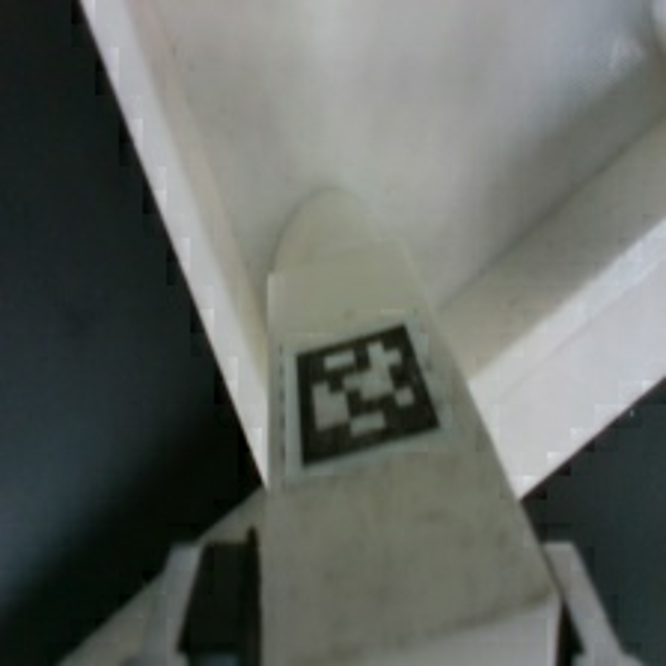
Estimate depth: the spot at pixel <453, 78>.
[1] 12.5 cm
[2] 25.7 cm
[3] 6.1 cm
[1] 12.5 cm
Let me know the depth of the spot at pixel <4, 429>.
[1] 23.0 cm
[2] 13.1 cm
[2] 13.1 cm
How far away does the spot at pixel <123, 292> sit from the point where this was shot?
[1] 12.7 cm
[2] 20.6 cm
[1] 12.7 cm
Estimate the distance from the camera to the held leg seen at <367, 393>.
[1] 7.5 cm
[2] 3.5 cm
[1] 7.5 cm
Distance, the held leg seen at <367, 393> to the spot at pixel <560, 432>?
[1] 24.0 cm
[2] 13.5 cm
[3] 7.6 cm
[3] 7.6 cm
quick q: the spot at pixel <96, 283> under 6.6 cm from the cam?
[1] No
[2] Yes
[1] No
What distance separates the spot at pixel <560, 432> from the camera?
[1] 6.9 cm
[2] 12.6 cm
[2] 12.6 cm
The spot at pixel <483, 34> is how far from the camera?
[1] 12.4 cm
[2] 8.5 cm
[1] 12.4 cm
